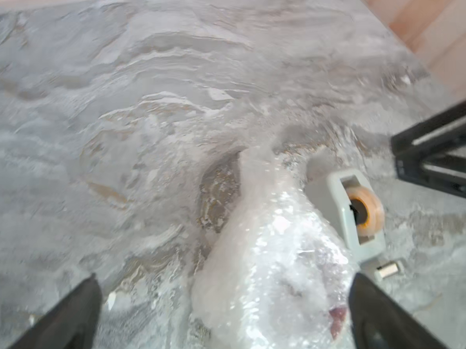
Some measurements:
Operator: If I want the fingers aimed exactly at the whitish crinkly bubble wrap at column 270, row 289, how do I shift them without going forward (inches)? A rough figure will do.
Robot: right by 1 in; down by 3 in
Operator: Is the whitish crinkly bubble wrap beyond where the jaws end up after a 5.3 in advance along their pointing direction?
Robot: no
